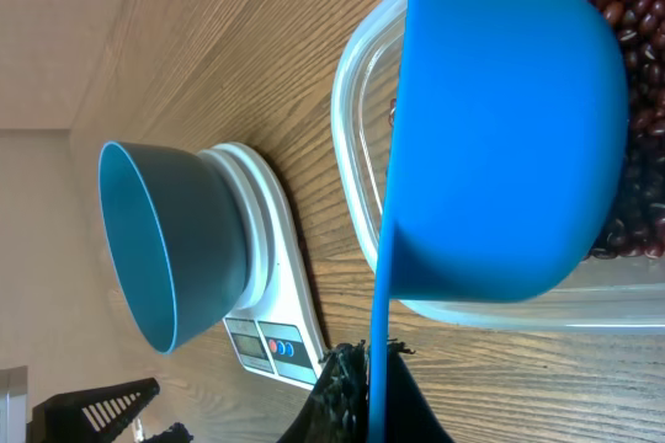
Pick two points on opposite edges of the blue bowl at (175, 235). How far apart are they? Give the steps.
Physical span ~ 13.5 cm
Edges: (151, 147), (201, 331)
Apparent span = sqrt((201 - 151)**2 + (331 - 147)**2) = 191 px
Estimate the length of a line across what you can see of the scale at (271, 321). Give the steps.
Physical span ~ 21.8 cm
Edges: (225, 142), (287, 382)
Apparent span = sqrt((287 - 225)**2 + (382 - 142)**2) = 248 px
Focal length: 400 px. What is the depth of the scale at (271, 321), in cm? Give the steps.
Depth = focal length * physical span / apparent span = 400 * 21.8 / 248 = 35.2 cm
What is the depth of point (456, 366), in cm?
23.8
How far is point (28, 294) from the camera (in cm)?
89.3
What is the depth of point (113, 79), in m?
0.610
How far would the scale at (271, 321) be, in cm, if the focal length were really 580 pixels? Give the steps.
Depth = focal length * physical span / apparent span = 580 * 21.8 / 248 = 51.0 cm
